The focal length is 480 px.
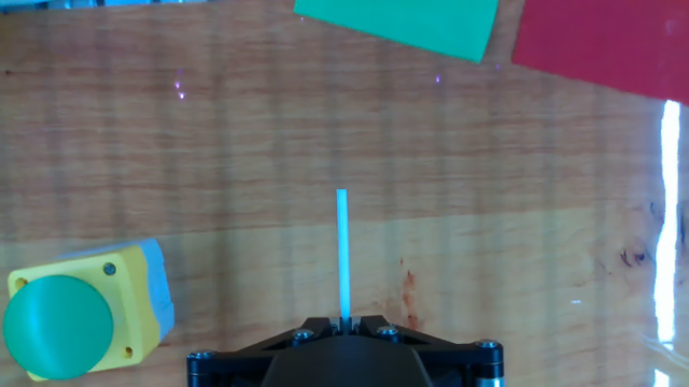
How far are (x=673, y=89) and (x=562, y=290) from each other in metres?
0.172

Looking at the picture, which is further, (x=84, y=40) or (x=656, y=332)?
(x=656, y=332)

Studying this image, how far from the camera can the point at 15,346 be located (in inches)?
10.80

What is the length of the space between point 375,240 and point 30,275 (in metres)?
0.223

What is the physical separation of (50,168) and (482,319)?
33.9 cm

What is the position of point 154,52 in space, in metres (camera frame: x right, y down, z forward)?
(-0.138, -0.105, 0.347)

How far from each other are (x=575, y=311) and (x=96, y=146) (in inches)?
14.90

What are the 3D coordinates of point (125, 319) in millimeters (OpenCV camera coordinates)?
(-135, 72, 296)

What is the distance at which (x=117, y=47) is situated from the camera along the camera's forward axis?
345 mm

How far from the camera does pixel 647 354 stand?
38.3cm

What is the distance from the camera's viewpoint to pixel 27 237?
35.4 centimetres

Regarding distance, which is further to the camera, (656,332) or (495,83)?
(656,332)

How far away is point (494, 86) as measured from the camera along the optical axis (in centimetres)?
35.9

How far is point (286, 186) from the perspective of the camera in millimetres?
359

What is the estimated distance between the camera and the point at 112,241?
0.358m

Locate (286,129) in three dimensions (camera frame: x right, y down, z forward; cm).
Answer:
(-4.5, -5.2, 35.5)

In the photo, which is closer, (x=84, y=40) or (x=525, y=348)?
(x=84, y=40)

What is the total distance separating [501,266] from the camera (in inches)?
14.63

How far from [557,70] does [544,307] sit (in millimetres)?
180

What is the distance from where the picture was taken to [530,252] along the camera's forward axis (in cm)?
37.2

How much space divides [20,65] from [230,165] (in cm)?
16.2
